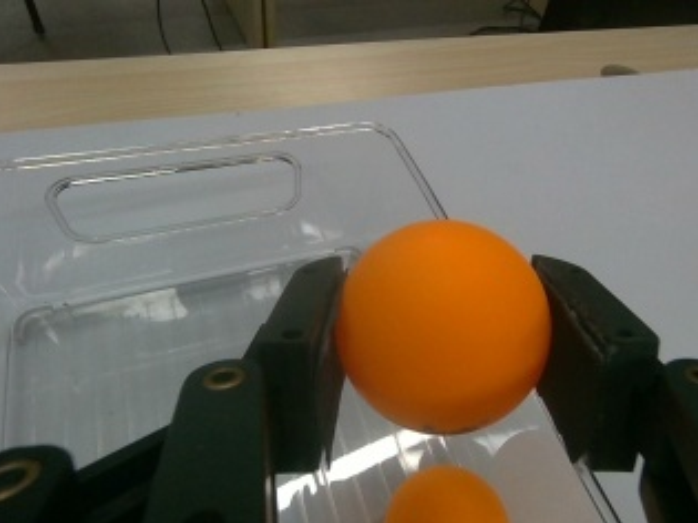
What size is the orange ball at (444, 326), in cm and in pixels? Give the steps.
Actual size ≈ 3.3 cm
Edge pixels: (422, 431), (466, 225)
Apparent size = √((466 - 422)² + (431 - 225)²) = 211 px
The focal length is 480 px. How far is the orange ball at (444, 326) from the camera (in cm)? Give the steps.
Distance from the camera = focal length · actual size / apparent size = 480 · 3.3 / 211 = 7.5 cm
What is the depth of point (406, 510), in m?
0.152
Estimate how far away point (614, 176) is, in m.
0.321
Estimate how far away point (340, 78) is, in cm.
37.0
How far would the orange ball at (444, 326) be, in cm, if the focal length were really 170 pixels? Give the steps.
Distance from the camera = focal length · actual size / apparent size = 170 · 3.3 / 211 = 2.7 cm
